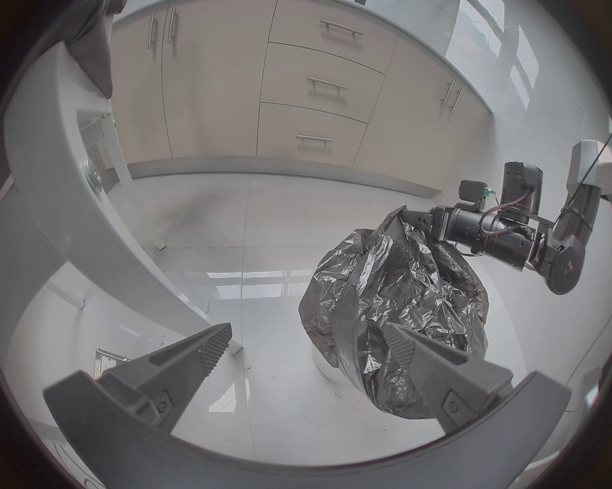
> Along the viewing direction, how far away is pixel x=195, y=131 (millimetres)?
496 millimetres
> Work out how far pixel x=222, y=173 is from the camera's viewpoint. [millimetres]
717 millimetres
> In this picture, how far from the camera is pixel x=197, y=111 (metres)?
0.439 metres
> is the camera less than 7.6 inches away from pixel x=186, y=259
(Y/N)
N
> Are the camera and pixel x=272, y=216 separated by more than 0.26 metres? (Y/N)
Y
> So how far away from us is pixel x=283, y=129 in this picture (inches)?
22.6 inches
